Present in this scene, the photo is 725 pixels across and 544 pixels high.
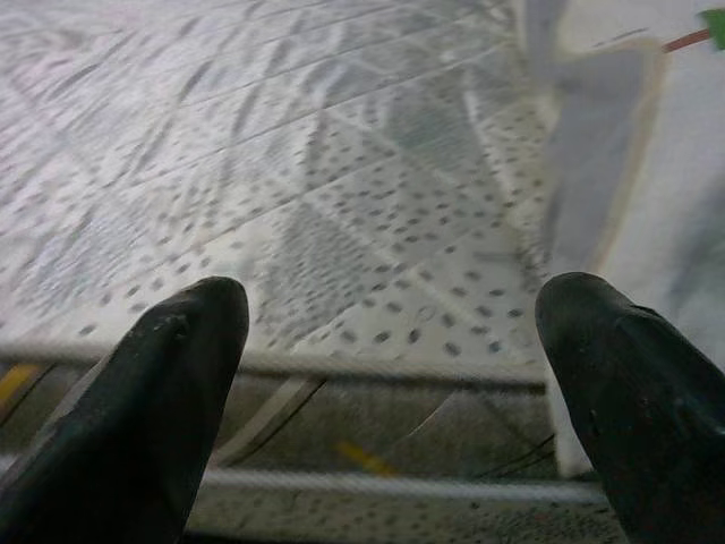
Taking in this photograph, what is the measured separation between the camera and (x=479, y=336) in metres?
0.238

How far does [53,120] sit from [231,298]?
45.3 centimetres

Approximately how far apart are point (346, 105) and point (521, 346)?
0.287 meters

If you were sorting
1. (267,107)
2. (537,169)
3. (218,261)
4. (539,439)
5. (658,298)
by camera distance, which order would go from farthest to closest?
(267,107) → (537,169) → (218,261) → (539,439) → (658,298)

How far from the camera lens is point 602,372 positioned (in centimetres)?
7.4

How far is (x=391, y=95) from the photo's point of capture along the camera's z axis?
0.440 meters

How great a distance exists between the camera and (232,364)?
0.316 feet

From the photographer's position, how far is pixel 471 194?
0.330 meters

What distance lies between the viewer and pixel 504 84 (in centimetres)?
46.2

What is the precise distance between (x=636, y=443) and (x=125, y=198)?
0.351 m

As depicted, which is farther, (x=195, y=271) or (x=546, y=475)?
(x=195, y=271)

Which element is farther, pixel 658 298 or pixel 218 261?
pixel 218 261

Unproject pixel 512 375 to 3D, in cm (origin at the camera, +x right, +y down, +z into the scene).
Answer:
(7.1, 5.0, 22.3)

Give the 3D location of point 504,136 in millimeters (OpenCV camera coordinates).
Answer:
(118, -116, 393)

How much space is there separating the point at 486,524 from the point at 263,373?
0.185 m

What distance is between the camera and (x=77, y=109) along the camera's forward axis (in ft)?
1.463

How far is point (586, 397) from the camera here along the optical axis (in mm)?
80

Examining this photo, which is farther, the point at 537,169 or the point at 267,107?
the point at 267,107

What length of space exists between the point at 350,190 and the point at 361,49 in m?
0.282

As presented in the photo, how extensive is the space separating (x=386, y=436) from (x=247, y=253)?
13.7cm

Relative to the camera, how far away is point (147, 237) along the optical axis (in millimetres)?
300

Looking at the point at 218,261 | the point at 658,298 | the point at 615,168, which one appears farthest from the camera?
the point at 218,261

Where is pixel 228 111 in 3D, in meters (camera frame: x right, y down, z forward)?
(-0.127, -0.148, 0.424)
